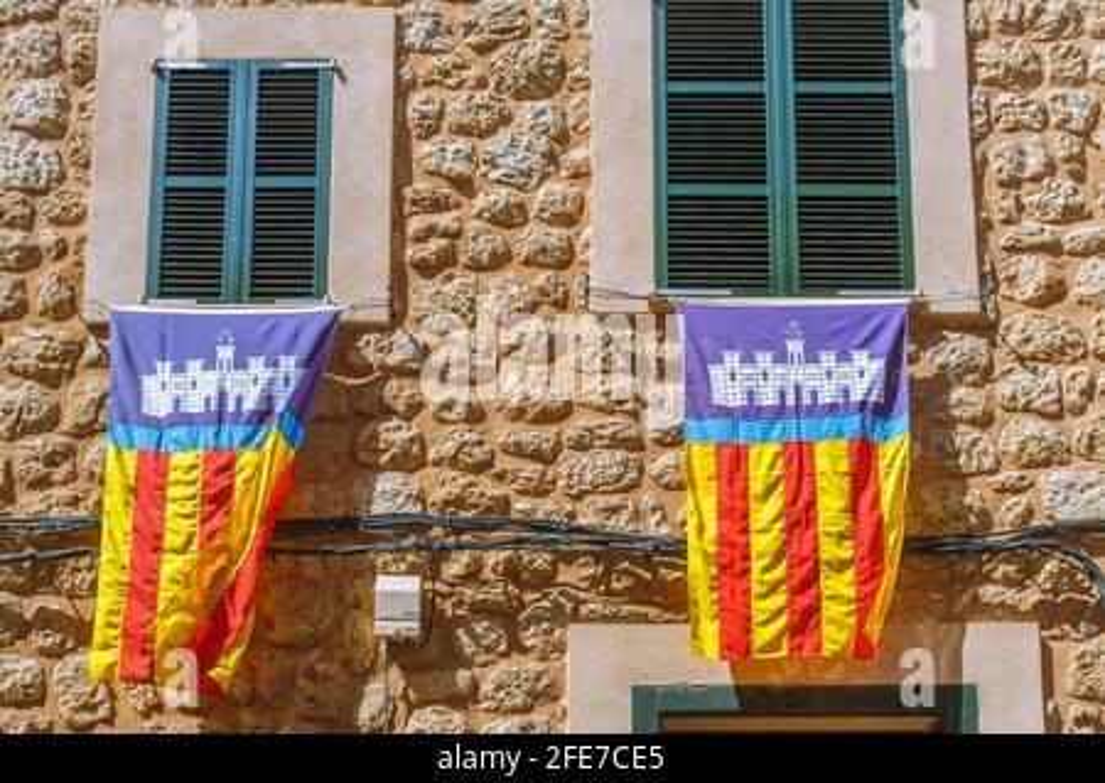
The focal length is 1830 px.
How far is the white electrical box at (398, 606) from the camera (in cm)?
669.5
